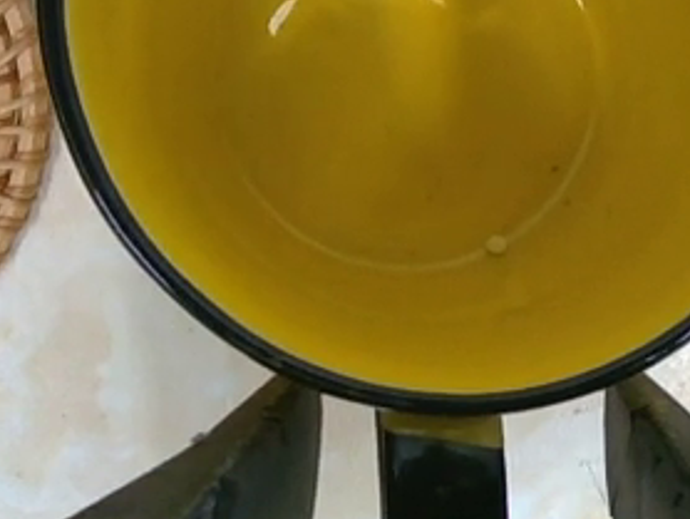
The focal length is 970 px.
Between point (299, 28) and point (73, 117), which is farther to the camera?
point (299, 28)

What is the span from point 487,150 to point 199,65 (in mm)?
52

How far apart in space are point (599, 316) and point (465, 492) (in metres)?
0.027

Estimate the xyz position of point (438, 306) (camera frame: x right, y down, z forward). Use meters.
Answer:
(0.014, 0.007, 0.147)

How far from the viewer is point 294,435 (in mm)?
129

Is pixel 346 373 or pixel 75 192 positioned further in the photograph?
pixel 75 192

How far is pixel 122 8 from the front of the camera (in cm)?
11.7

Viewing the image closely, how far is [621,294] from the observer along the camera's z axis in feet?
0.390

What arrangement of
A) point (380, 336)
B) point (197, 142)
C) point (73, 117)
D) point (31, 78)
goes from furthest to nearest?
point (31, 78), point (197, 142), point (380, 336), point (73, 117)

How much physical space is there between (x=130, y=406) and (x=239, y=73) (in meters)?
0.072

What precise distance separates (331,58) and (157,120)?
0.047m

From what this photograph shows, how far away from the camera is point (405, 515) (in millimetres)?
116

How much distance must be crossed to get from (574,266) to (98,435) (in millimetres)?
106

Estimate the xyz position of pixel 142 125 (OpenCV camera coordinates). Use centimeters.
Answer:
(-2.5, -1.6, 12.3)

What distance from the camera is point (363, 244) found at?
0.173 meters

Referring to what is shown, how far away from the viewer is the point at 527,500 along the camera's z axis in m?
0.201

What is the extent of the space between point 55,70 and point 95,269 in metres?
0.098

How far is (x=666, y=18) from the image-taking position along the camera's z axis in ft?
0.450

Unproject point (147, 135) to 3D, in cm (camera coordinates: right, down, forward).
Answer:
(-2.4, -1.5, 12.3)

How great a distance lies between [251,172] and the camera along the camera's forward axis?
170 mm

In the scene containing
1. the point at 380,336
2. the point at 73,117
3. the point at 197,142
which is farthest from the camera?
the point at 197,142

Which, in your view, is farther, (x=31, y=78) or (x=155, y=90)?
(x=31, y=78)

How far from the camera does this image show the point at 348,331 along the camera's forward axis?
12.4 centimetres
